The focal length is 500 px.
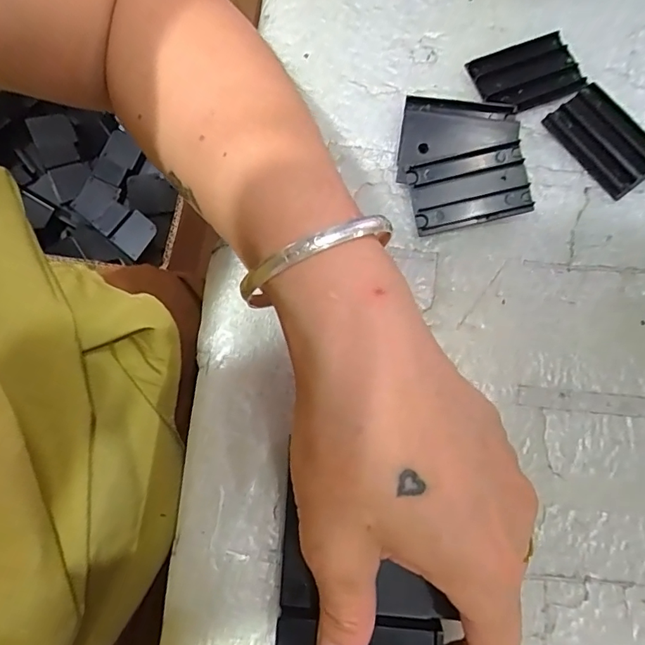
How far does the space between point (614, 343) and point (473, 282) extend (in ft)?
0.229

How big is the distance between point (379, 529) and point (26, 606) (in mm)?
131

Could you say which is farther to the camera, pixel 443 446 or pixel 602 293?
pixel 602 293

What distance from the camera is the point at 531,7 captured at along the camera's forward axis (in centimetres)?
26.5

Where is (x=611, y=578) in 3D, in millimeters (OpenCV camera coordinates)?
(121, 107, 208)

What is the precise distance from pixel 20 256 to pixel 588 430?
0.936 ft

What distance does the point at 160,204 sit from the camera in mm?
902

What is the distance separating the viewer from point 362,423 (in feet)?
0.449

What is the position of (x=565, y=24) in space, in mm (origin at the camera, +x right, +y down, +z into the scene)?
(130, -159, 265)

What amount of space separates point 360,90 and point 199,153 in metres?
0.119

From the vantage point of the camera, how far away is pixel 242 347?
228 millimetres

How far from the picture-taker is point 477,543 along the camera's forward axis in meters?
0.141

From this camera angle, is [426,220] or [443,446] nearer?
[443,446]

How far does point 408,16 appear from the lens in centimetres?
27.2

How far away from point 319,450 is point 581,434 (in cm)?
14.1

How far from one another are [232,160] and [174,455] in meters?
0.211

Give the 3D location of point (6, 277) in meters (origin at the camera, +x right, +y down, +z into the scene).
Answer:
(-0.157, -0.022, 0.245)

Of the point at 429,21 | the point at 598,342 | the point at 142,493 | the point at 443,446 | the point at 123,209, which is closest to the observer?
the point at 443,446

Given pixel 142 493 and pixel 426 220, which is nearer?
pixel 426 220

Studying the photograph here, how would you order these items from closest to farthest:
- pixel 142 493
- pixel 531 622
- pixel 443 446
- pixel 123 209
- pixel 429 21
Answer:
pixel 443 446, pixel 531 622, pixel 429 21, pixel 142 493, pixel 123 209

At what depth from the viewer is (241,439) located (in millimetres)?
220

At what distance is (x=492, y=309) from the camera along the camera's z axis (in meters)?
0.233

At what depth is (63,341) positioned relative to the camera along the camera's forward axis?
0.254 metres
